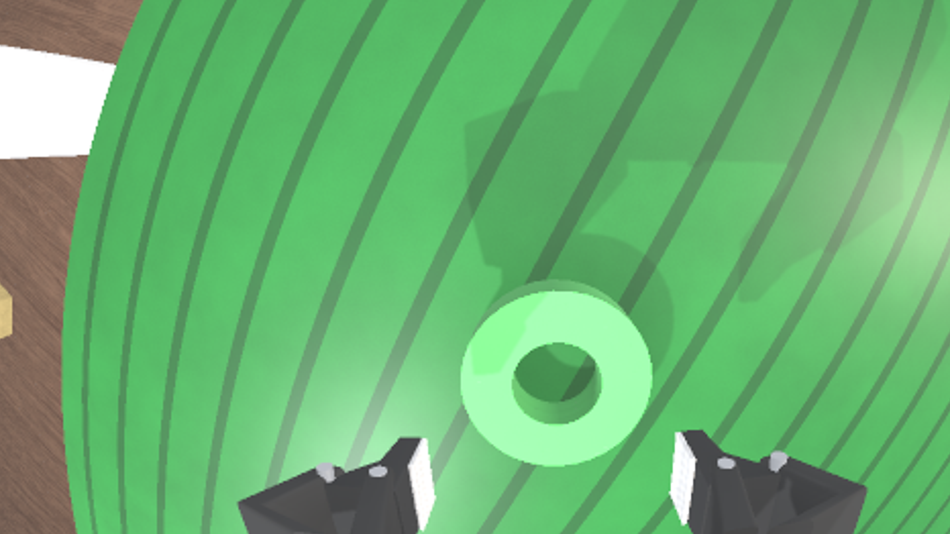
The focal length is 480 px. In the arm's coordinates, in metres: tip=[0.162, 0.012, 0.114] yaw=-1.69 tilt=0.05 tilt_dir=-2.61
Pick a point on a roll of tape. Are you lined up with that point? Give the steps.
Roll of tape: at (573, 416)
Where the gripper would land: (546, 393)
Error right in the image ≈ 0.009 m
Error up in the image ≈ -0.003 m
Image right, in the arm's axes = (cos(yaw), sin(yaw)) = (cos(-1.69), sin(-1.69)) = (-0.119, -0.993)
Image up, in the arm's axes = (-sin(yaw), cos(yaw)) = (0.993, -0.119)
Move = error right * image right + error up * image up = 0.009 * (-0.119, -0.993) + (-0.003) * (0.993, -0.119) = (-0.004, -0.009) m
Goal = tip + move = (0.162, 0.012) + (-0.004, -0.009) = (0.158, 0.003) m
Distance to move = sqrt((-0.004)^2 + (-0.009)^2) = 0.010 m
Lined up (within 0.02 m)? 0.010 < 0.02, so yes
